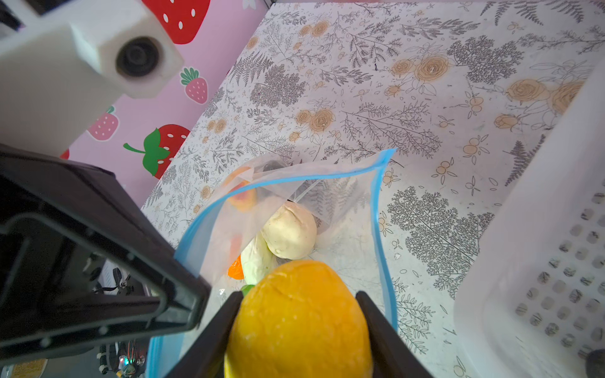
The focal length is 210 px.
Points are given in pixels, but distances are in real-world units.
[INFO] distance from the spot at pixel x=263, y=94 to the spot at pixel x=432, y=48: 324mm
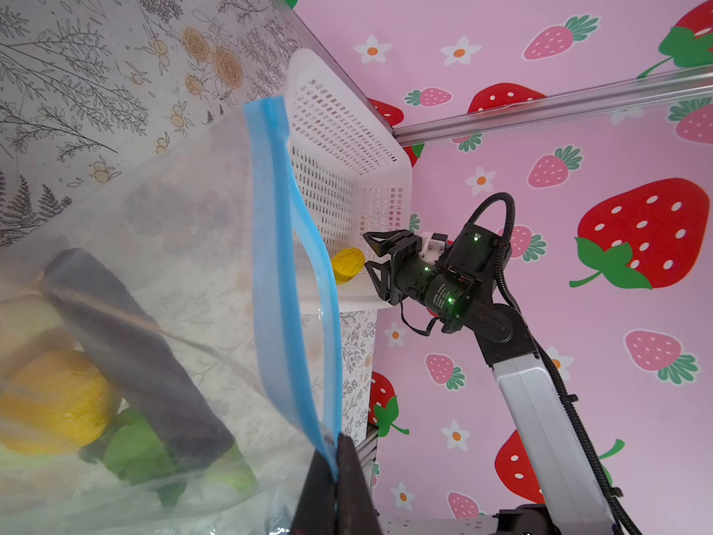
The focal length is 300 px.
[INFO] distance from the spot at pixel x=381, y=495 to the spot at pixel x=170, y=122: 896mm
